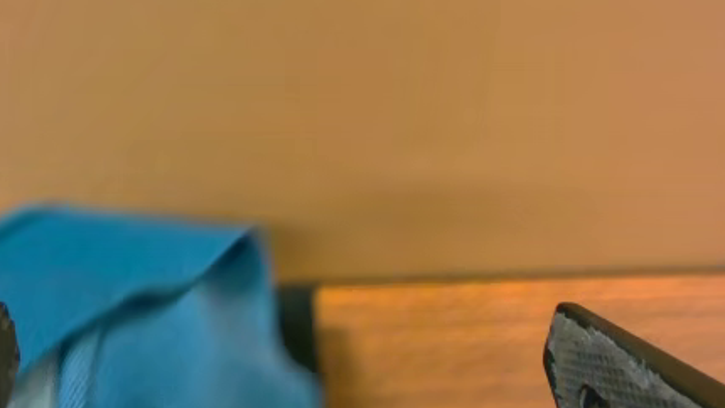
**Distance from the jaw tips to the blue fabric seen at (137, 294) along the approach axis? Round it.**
0.12 m

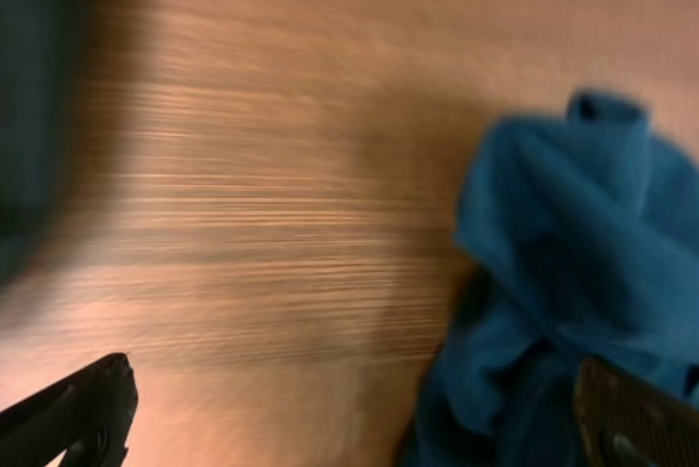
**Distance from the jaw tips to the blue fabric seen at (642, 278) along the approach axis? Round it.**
0.06 m

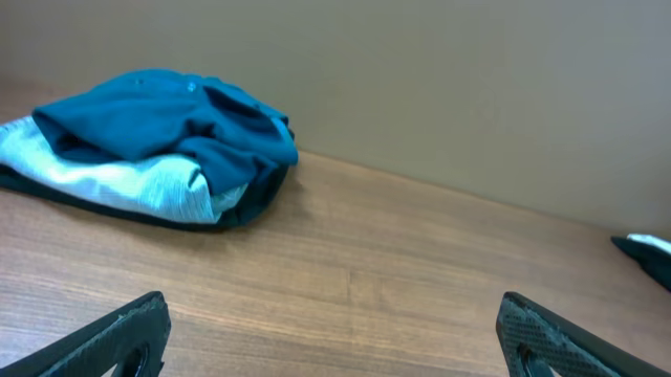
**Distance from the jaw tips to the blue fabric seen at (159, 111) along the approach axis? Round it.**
0.28 m

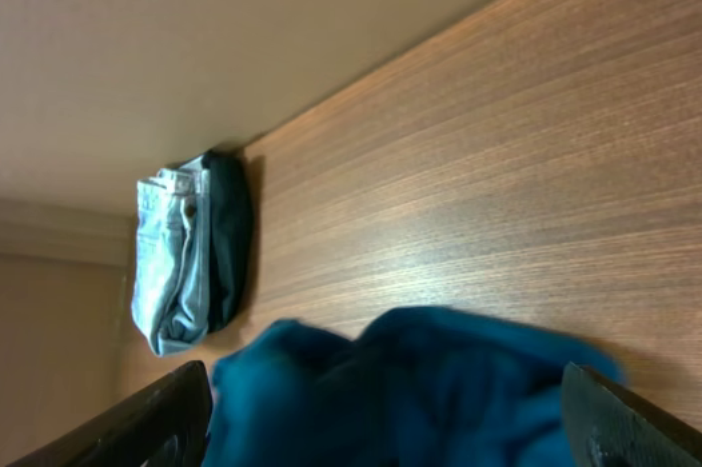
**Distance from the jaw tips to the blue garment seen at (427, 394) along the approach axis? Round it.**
0.17 m

